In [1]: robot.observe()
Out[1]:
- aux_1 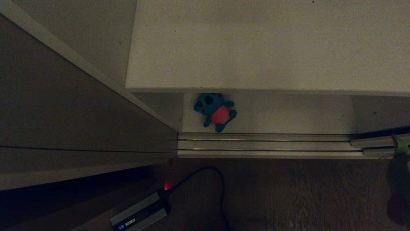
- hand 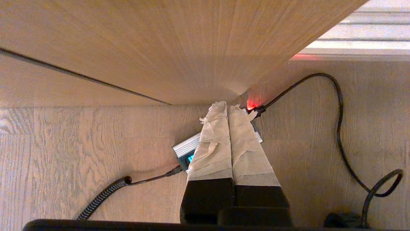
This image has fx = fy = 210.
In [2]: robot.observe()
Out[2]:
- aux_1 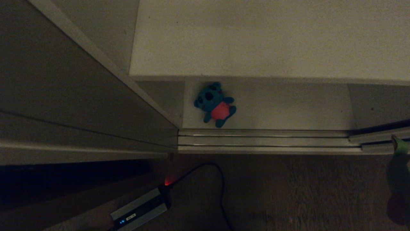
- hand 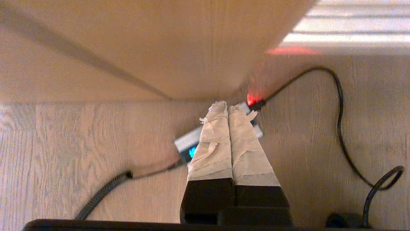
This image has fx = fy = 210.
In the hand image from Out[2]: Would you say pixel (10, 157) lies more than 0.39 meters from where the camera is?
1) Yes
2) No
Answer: 1
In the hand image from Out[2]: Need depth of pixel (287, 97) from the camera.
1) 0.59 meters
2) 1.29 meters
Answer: 1
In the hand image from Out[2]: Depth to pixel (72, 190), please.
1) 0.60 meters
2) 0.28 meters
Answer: 1
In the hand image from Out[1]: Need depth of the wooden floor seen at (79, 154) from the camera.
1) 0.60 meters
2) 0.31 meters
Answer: 1
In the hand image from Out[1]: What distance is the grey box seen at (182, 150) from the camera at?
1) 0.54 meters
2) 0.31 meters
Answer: 1
